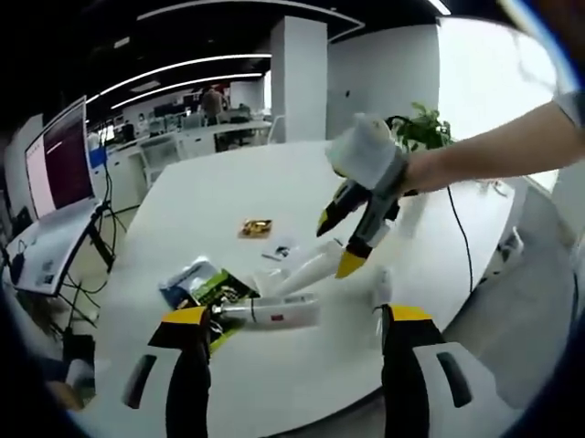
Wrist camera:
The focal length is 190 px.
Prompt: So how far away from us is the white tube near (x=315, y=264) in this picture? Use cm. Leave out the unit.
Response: 33

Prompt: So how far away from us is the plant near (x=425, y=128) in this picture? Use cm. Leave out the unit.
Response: 76

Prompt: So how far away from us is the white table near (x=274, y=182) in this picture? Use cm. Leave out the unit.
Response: 62

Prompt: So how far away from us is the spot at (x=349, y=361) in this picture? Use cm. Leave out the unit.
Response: 18

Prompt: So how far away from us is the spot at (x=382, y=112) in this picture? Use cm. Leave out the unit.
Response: 247

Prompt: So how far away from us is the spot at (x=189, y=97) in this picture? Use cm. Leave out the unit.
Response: 359

